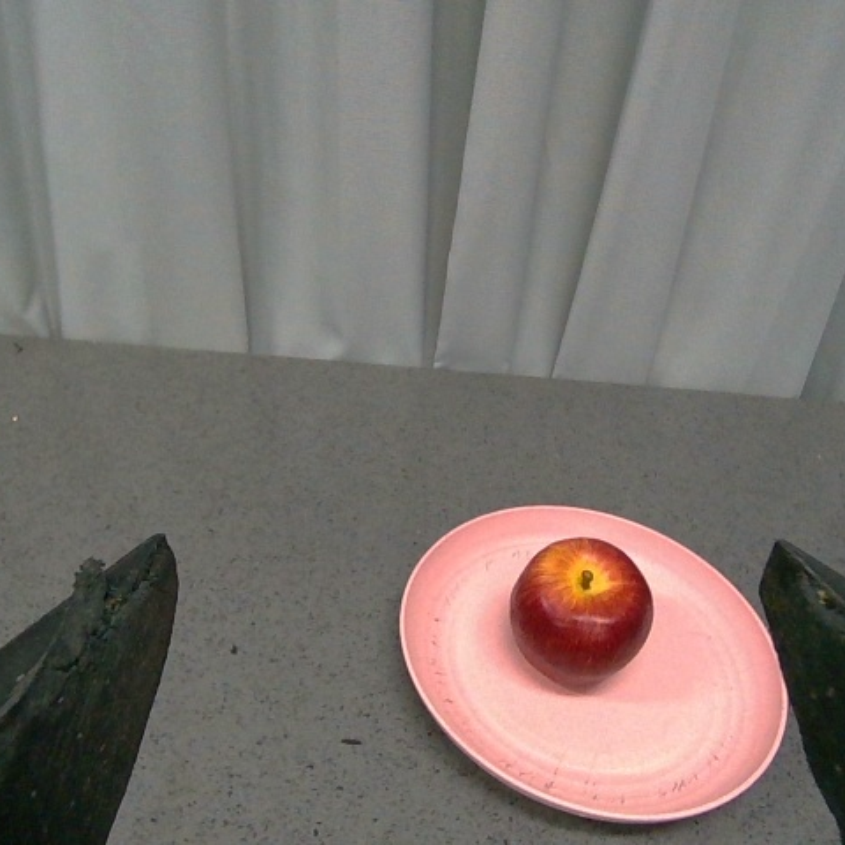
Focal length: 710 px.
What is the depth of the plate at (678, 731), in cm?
38.8
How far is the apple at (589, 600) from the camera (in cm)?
40.4
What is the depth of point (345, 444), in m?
0.622
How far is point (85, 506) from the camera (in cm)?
53.4
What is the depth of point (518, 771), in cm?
36.3
